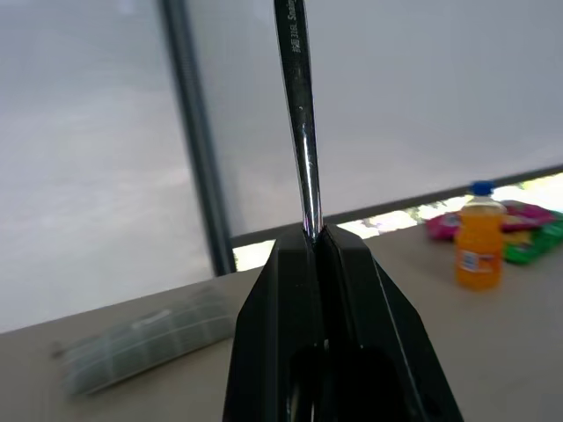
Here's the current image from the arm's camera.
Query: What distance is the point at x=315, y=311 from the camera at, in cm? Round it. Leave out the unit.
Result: 6
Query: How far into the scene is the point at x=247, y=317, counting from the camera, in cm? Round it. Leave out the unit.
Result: 6
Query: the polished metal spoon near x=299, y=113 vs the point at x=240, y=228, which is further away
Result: point at x=240, y=228
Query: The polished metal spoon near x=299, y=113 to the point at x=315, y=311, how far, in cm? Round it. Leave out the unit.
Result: 5
